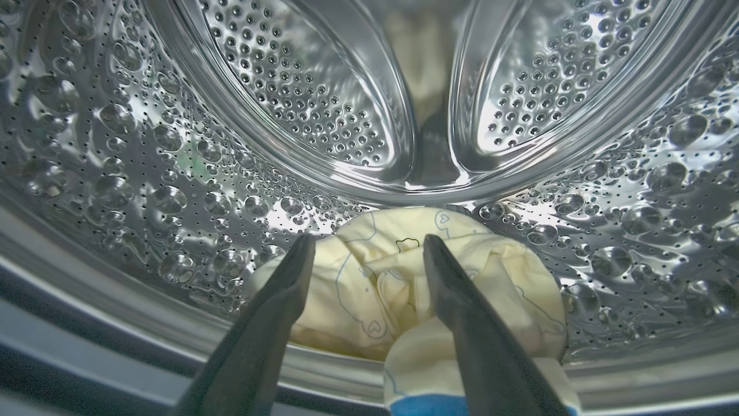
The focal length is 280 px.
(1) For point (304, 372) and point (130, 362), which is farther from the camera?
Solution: point (304, 372)
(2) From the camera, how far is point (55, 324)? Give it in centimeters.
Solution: 10.5
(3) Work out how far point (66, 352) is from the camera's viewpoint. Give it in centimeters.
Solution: 10.4
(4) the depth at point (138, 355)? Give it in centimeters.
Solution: 12.2
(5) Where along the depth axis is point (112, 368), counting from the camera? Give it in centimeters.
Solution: 11.3
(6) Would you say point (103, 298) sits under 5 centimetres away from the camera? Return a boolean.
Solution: False
